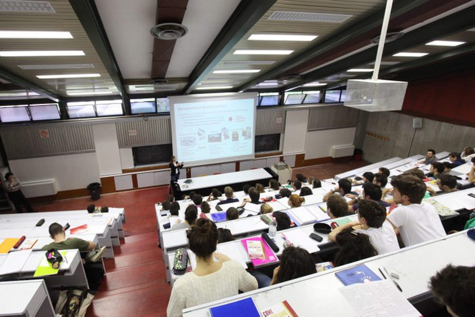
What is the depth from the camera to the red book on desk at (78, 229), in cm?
427.0
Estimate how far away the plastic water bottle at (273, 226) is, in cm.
295.7
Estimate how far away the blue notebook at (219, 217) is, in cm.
448.0
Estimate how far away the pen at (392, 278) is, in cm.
192.0
